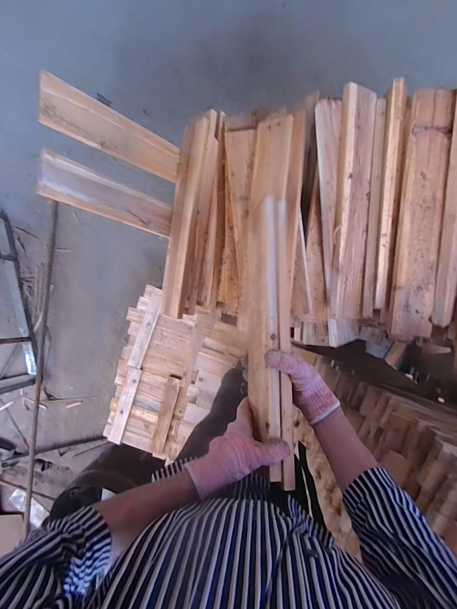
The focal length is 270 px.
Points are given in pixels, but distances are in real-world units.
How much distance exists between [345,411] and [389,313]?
0.36m

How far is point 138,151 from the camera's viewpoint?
2.002 ft

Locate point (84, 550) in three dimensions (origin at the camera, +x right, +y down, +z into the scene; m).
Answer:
(-0.156, 0.268, 0.283)

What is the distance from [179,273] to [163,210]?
0.550 ft

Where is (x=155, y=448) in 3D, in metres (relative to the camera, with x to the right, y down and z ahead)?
(-0.452, 0.890, 1.619)

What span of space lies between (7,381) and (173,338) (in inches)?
66.44

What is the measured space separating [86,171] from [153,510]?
61.4 centimetres

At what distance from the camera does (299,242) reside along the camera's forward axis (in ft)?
2.01

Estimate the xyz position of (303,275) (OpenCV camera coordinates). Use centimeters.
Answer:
(17.1, -6.5, 60.9)

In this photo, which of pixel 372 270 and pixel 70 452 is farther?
pixel 70 452

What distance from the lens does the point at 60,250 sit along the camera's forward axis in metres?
2.03

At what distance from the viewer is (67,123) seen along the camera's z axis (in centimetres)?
50.2

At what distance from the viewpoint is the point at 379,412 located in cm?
67.3

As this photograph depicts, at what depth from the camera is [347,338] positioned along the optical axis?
638 millimetres

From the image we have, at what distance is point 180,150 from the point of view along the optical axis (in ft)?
2.29

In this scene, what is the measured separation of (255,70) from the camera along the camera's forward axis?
192.4 centimetres

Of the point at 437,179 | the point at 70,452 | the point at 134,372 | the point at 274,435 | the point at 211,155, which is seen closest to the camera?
the point at 274,435

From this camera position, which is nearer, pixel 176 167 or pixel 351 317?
pixel 351 317

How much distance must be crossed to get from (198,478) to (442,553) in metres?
0.28

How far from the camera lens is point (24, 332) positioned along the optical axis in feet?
6.89

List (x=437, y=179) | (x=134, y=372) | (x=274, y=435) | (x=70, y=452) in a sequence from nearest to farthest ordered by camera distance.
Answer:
1. (x=274, y=435)
2. (x=437, y=179)
3. (x=134, y=372)
4. (x=70, y=452)

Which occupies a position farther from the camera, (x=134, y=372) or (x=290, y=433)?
(x=134, y=372)

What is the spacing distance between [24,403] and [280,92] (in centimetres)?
309.4
